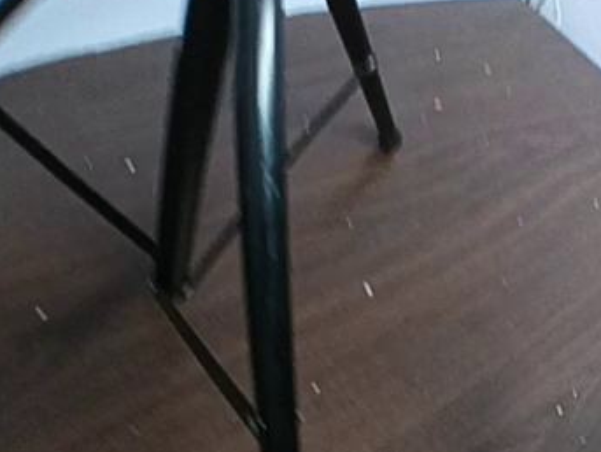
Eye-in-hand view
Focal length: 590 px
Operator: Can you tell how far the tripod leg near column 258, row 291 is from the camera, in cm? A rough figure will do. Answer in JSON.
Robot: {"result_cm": 16}
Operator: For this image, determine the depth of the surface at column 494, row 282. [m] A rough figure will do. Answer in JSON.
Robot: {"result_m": 0.40}
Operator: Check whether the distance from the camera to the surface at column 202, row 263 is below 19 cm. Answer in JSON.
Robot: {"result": false}
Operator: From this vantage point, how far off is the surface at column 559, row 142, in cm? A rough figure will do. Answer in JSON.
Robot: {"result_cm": 54}
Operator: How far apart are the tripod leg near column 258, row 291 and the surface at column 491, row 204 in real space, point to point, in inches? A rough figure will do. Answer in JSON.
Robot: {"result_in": 13}
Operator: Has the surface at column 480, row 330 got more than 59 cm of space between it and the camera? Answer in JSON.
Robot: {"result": false}
